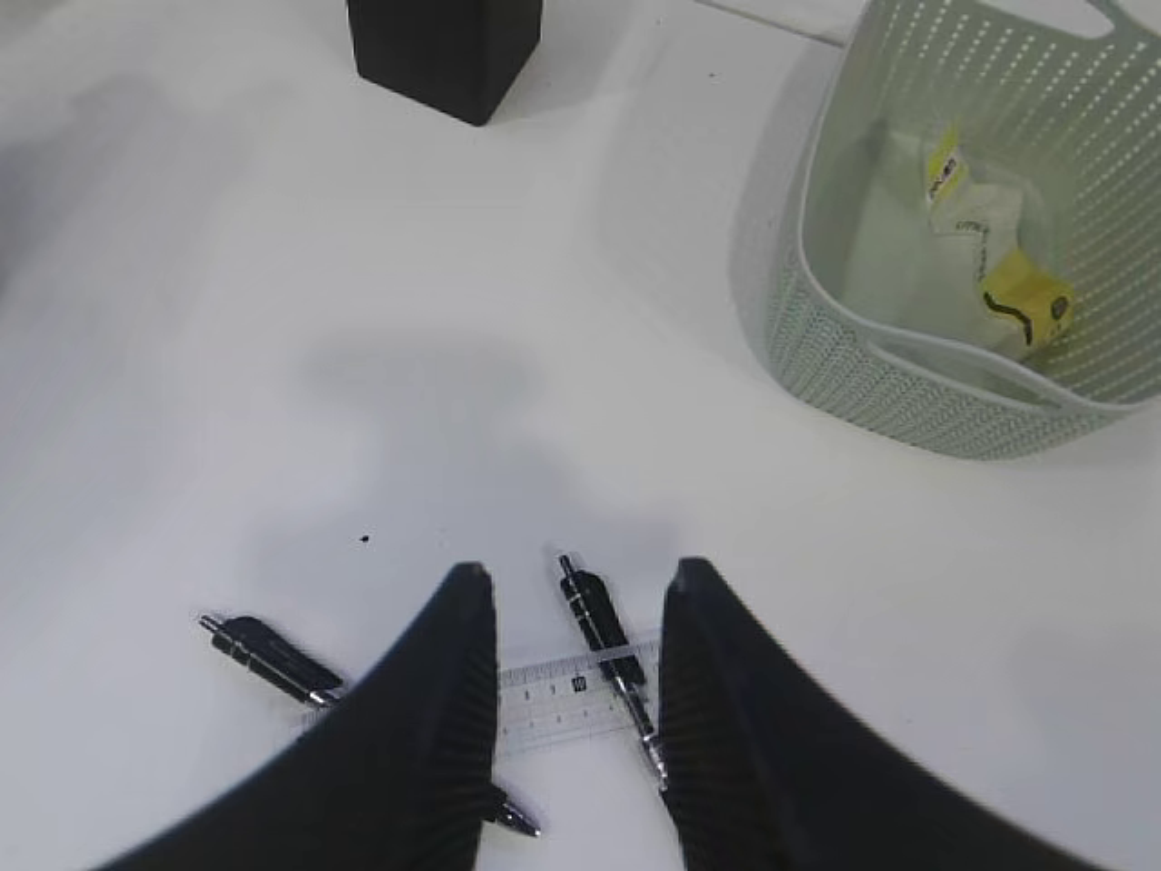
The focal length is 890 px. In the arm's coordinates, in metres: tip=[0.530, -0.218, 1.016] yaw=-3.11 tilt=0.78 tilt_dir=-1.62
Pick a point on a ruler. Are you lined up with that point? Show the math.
Ruler: pixel (557, 699)
Spot straight below the gripper: (520, 675)
Error right in the picture ~ 0.015 m
Error up in the picture ~ -0.008 m
Picture right, in the arm's axes = (cos(yaw), sin(yaw)) = (cos(-3.11), sin(-3.11)) = (-1.000, -0.032)
Picture up, in the arm's axes = (-sin(yaw), cos(yaw)) = (0.032, -1.000)
Move = error right * picture right + error up * picture up = 0.015 * (-1.000, -0.032) + (-0.008) * (0.032, -1.000) = (-0.015, 0.008) m
Target = tip + move = (0.530, -0.218) + (-0.015, 0.008) = (0.515, -0.210) m
Length of the move = sqrt((-0.015)**2 + 0.008**2) = 0.017 m
Lined up (within 0.02 m)? 0.017 < 0.02, so yes
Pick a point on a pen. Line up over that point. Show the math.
Pen: pixel (243, 639)
Spot straight below the gripper: (520, 675)
Error right in the picture ~ -0.101 m
Error up in the picture ~ 0.014 m
Picture right, in the arm's axes = (cos(yaw), sin(yaw)) = (cos(-3.11), sin(-3.11)) = (-1.000, -0.032)
Picture up, in the arm's axes = (-sin(yaw), cos(yaw)) = (0.032, -1.000)
Move = error right * picture right + error up * picture up = -0.101 * (-1.000, -0.032) + 0.014 * (0.032, -1.000) = (0.101, -0.011) m
Target = tip + move = (0.530, -0.218) + (0.101, -0.011) = (0.631, -0.229) m
Length of the move = sqrt(0.101**2 + (-0.011)**2) = 0.102 m
Lined up already (within 0.02 m)? 0.102 >= 0.02, so no
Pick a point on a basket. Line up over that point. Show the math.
Basket: pixel (1058, 109)
Spot straight below the gripper: (520, 675)
Error right in the picture ~ 0.266 m
Error up in the picture ~ 0.267 m
Picture right, in the arm's axes = (cos(yaw), sin(yaw)) = (cos(-3.11), sin(-3.11)) = (-1.000, -0.032)
Picture up, in the arm's axes = (-sin(yaw), cos(yaw)) = (0.032, -1.000)
Move = error right * picture right + error up * picture up = 0.266 * (-1.000, -0.032) + 0.267 * (0.032, -1.000) = (-0.257, -0.276) m
Target = tip + move = (0.530, -0.218) + (-0.257, -0.276) = (0.273, -0.494) m
Length of the move = sqrt((-0.257)**2 + (-0.276)**2) = 0.377 m
Lined up already (within 0.02 m)? 0.377 >= 0.02, so no
